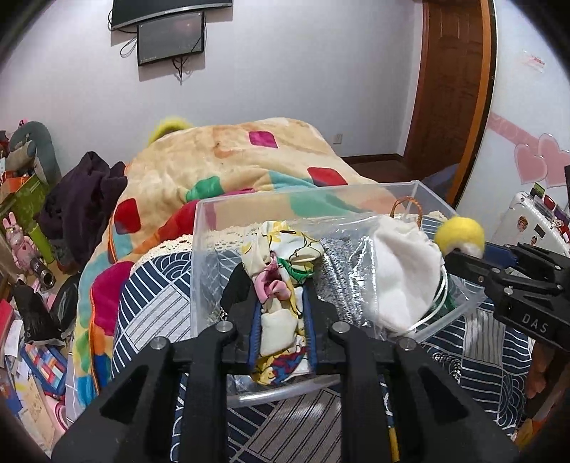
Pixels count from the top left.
Distance between the spot near (403, 263) and the yellow-and-white felt ball near (459, 231) please
I need it in cm. A rough figure will do. Return JSON.
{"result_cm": 6}
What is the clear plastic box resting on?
A striped, patterned cloth.
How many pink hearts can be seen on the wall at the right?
There are two pink hearts on the wall.
Estimate the distance from the camera to the spot near (337, 270). I need it in cm. A rough figure will do. Return JSON.
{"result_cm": 13}
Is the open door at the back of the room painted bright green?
No, it's brown.
What distance is the yellow-and-white felt ball near (459, 231) from the camera at? I need it in cm. A rough figure will do. Return JSON.
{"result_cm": 13}
